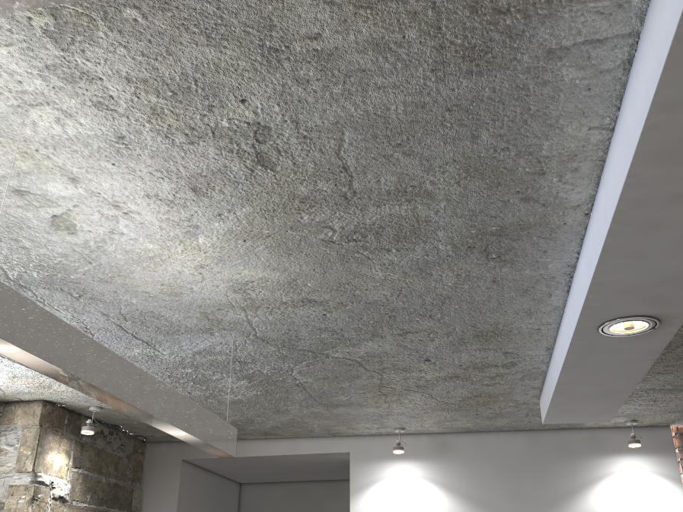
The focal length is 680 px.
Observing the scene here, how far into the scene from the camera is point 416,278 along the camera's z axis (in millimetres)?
2377

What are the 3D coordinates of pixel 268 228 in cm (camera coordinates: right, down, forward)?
(-22, -8, 205)

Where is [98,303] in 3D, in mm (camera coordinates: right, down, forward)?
(-945, 187, 2611)

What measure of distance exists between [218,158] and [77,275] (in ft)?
3.11

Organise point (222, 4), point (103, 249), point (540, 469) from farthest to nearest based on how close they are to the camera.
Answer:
point (540, 469), point (103, 249), point (222, 4)

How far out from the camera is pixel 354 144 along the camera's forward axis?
5.45 feet

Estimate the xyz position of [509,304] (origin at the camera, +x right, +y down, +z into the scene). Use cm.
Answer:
(64, 19, 260)

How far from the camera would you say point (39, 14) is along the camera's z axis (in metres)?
1.28

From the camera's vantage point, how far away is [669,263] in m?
1.95

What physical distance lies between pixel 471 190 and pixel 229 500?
4938mm

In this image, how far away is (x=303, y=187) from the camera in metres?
1.84

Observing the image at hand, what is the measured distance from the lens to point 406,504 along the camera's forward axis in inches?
183

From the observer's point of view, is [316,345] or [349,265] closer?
[349,265]

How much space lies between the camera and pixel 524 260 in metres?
2.25

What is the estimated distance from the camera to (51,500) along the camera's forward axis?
12.9ft

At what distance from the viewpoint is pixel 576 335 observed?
8.21 feet

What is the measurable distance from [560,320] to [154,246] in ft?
5.34

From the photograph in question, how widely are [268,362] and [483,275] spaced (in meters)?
1.35

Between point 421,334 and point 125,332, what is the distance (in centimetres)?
128

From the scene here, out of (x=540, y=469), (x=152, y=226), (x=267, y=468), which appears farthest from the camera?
(x=267, y=468)

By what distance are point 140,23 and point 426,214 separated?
3.20 ft

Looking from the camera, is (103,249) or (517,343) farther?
(517,343)
